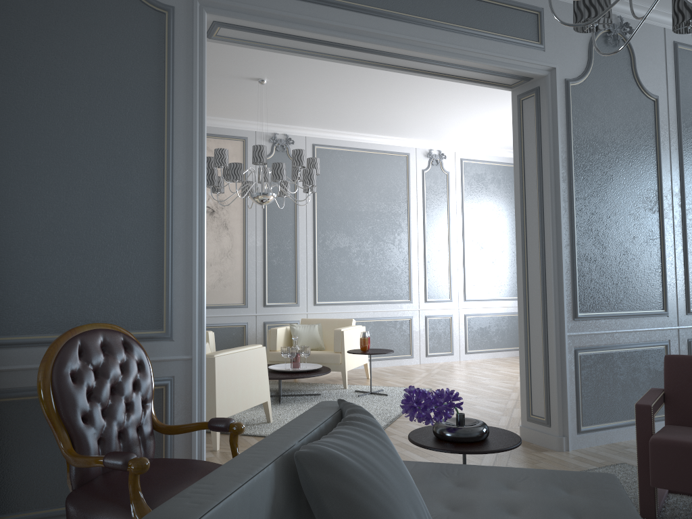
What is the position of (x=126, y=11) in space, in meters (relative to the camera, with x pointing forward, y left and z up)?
(2.53, 0.93, 1.00)

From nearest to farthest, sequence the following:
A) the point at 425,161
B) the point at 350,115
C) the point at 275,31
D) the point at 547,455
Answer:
1. the point at 275,31
2. the point at 547,455
3. the point at 350,115
4. the point at 425,161

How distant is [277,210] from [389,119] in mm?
1573

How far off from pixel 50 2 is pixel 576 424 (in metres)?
3.40

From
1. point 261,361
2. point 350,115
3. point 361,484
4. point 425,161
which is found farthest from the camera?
point 425,161

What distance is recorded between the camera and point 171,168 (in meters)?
2.56

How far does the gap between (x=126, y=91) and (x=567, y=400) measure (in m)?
2.83

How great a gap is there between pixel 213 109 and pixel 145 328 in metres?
3.98

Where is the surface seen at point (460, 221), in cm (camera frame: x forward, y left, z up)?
(766, -146, 35)

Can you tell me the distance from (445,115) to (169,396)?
468cm

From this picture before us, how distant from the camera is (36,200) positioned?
7.67 feet

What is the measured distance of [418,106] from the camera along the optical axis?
19.7 ft

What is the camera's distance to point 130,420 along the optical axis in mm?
2179

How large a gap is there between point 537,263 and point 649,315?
0.85 m

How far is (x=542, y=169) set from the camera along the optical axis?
3571 millimetres

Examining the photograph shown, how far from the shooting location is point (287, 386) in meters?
5.67

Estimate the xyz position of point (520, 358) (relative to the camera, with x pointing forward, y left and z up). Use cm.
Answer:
(372, -108, -68)

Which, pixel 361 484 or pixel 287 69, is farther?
pixel 287 69

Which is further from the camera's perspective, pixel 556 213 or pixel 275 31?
pixel 556 213

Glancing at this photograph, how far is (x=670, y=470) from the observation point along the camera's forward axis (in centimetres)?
225

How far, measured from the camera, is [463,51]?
10.8 feet

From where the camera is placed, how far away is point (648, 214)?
3838 millimetres

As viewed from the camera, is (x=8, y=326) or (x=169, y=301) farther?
(x=169, y=301)
